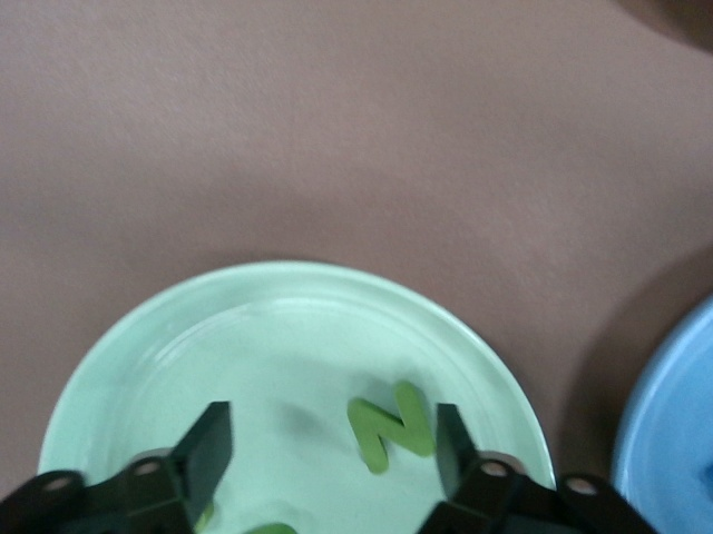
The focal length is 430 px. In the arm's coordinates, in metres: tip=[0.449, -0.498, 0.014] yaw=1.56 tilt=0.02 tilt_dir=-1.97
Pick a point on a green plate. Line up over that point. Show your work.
Green plate: pixel (280, 335)
Spot straight below the gripper: (336, 416)
Error right in the image ~ -0.021 m
Error up in the image ~ 0.036 m
Image right, in the arm's axes = (cos(yaw), sin(yaw)) = (cos(1.56), sin(1.56)) = (0.011, 1.000)
Image up, in the arm's axes = (-sin(yaw), cos(yaw)) = (-1.000, 0.011)
Move = error right * image right + error up * image up = -0.021 * (0.011, 1.000) + 0.036 * (-1.000, 0.011) = (-0.036, -0.021) m
Goal = tip + move = (0.449, -0.498) + (-0.036, -0.021) = (0.413, -0.519) m
Length of the move = sqrt((-0.036)**2 + (-0.021)**2) = 0.042 m
Lined up before the move (within 0.02 m)? 0.042 >= 0.02, so no
